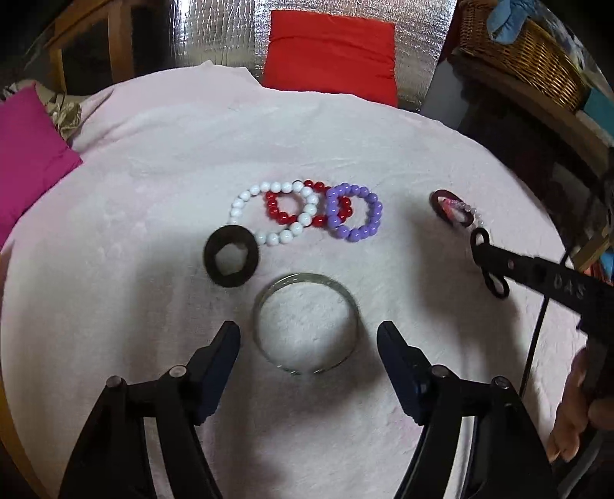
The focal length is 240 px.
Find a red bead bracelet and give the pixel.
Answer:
(307, 203)

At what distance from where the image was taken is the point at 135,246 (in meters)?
0.154

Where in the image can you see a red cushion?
[331, 53]

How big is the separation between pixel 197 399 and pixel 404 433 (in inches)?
4.44

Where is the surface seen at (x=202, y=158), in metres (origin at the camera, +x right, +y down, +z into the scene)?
(-0.116, -0.116, 0.224)

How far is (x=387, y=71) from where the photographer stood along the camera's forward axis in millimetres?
500

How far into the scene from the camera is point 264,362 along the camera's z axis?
0.121m

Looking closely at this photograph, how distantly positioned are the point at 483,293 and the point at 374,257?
108 mm

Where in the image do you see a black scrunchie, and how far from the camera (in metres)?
(231, 256), 0.158 metres

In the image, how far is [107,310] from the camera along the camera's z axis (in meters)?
0.122

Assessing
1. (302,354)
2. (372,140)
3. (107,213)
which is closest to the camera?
(302,354)

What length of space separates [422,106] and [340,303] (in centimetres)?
97.7

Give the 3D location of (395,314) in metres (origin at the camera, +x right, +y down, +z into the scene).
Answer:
(0.058, 0.033, 0.144)

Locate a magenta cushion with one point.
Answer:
[27,153]

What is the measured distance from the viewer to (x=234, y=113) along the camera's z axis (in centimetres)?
32.4

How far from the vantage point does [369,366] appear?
12.4cm

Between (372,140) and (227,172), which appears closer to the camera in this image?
(227,172)

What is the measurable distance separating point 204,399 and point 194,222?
145 mm

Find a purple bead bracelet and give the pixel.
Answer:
(354, 211)

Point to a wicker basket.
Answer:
(522, 50)

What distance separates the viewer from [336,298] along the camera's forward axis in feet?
0.485

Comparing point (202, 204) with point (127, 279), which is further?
point (202, 204)

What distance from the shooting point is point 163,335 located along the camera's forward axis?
0.121 meters
